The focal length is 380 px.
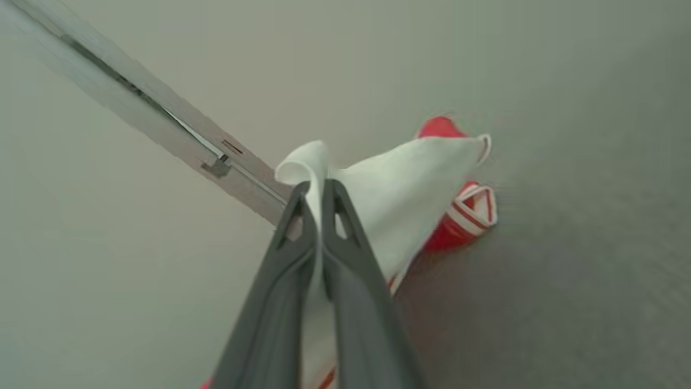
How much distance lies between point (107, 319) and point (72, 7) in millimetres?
444

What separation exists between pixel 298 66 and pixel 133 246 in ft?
1.134

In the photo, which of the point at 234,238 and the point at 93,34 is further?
the point at 234,238

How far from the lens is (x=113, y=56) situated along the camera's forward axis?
408 millimetres

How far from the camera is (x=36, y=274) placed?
493 mm

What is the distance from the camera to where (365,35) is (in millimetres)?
470

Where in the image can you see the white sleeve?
(404,193)

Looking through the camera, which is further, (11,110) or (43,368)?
(43,368)

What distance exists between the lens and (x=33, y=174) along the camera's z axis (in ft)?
1.442

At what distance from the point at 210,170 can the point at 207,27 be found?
185mm

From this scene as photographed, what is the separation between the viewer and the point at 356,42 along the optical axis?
0.471m

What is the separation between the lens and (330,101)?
1.622ft

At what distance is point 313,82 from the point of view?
47.9cm

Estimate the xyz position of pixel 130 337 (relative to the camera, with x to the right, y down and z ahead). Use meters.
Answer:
(-0.337, 0.226, 0.576)

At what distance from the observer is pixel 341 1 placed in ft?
1.461

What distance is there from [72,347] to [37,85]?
40.3cm

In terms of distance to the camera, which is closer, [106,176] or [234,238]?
[106,176]

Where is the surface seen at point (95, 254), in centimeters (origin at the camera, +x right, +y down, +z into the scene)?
(-35.4, 8.7, 50.6)
